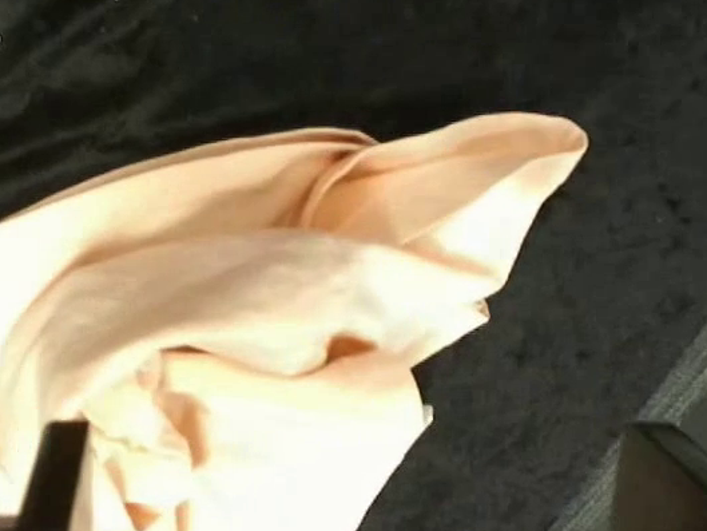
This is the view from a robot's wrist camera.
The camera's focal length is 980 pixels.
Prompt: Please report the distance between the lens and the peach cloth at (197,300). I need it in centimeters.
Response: Approximately 33.5 centimeters.

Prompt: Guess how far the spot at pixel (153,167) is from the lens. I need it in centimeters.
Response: Around 35.8 centimeters.

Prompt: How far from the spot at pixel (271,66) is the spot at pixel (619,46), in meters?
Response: Just about 0.128 meters.

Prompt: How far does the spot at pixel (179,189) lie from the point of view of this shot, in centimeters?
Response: It's about 36.2 centimeters away.

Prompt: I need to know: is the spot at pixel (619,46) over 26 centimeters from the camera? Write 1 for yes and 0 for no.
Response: 1

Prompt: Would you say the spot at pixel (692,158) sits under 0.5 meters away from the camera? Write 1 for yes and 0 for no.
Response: 1

